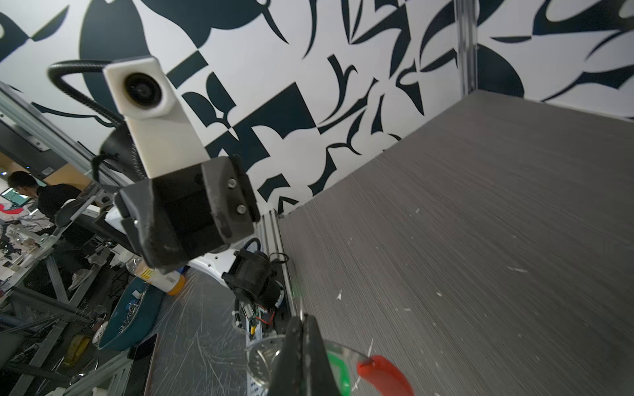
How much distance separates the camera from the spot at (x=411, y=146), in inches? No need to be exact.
25 inches
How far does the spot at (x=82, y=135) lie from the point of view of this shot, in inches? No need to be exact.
21 inches
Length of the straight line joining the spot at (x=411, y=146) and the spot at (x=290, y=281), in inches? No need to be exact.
19 inches
